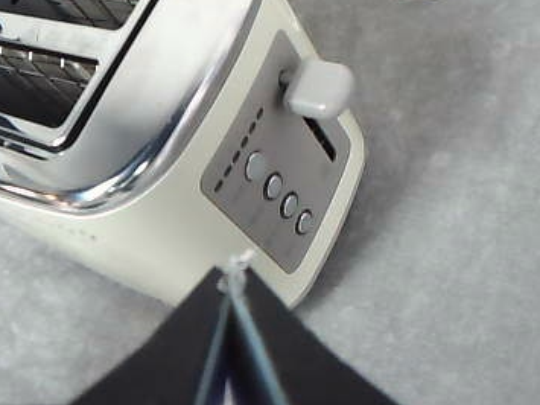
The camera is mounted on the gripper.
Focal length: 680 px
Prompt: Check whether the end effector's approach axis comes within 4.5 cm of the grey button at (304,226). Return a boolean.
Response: False

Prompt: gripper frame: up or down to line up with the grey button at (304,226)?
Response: Move down.

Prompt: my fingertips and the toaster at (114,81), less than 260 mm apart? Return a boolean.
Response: True

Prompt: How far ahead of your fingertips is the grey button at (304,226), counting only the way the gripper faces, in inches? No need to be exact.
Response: Around 8 in to go.

